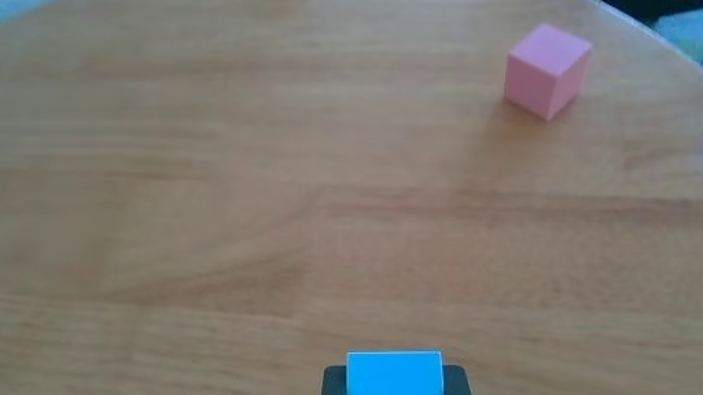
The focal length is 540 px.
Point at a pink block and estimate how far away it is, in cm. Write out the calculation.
Pixel: (547, 65)
Edge pixels: (527, 108), (562, 30)
Apparent size = sqrt((562 - 527)^2 + (108 - 30)^2) = 85 px
True size: about 4.2 cm
Distance from the camera = focal length * true size / apparent size = 540 * 4.2 / 85 = 26.7 cm
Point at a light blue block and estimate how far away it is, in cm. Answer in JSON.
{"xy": [393, 387], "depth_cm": 15.9}
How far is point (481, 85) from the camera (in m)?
0.307
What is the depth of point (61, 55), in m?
0.370
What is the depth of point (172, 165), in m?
0.302
